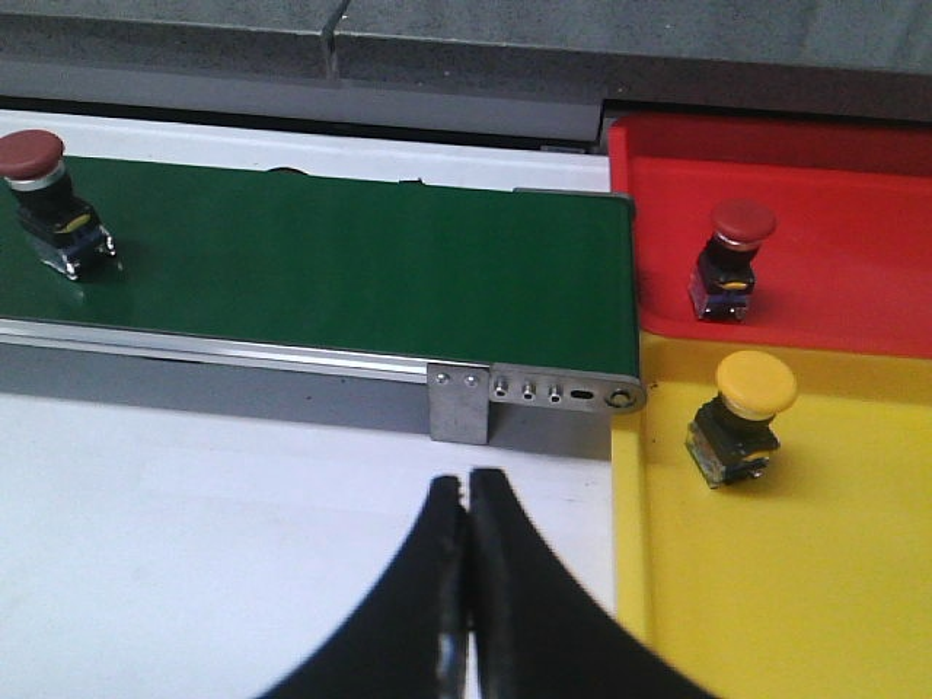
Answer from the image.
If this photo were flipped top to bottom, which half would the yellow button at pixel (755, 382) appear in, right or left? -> Right
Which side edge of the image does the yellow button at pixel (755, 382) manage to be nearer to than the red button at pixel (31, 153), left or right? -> Right
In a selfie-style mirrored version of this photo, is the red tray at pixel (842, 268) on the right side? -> No
